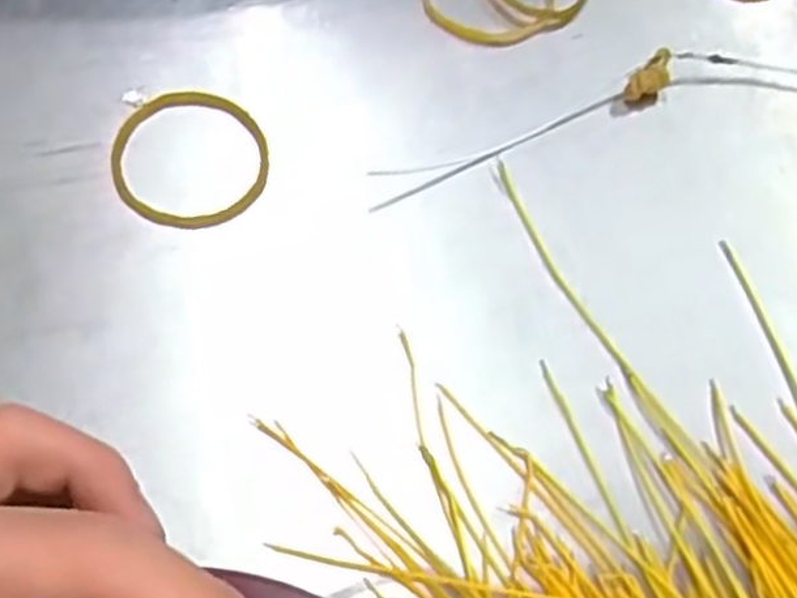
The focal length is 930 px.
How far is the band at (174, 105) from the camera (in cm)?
21.4
